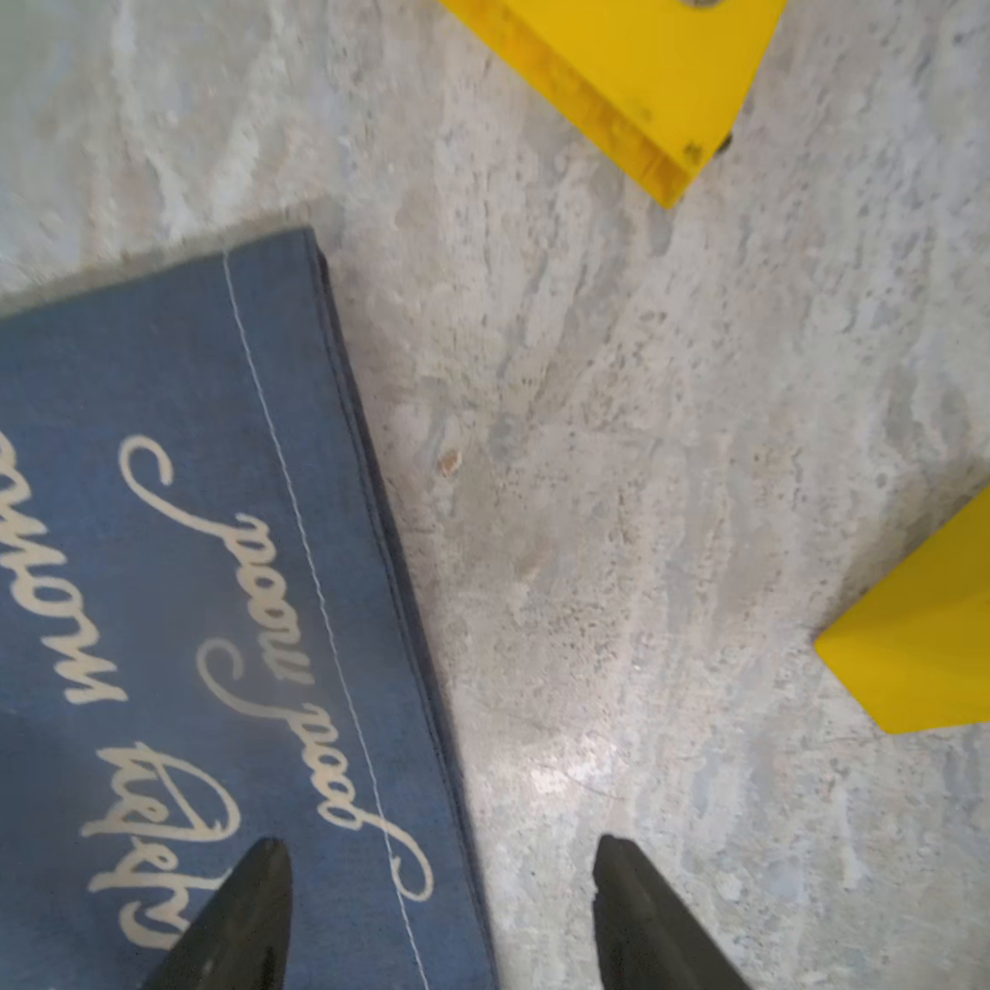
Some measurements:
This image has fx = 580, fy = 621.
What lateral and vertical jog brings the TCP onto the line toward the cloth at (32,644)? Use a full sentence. The lateral and vertical move bringing the gripper in line with the cloth is 99 millimetres left and 2 millimetres up.
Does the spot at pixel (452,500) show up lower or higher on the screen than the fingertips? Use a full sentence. In the image, the spot at pixel (452,500) appears higher than the fingertips.
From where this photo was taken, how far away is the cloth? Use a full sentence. The image puts the cloth at a depth of 137 millimetres.
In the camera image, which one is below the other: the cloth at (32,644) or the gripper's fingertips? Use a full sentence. The gripper's fingertips appear below the cloth at (32,644) in the camera image.
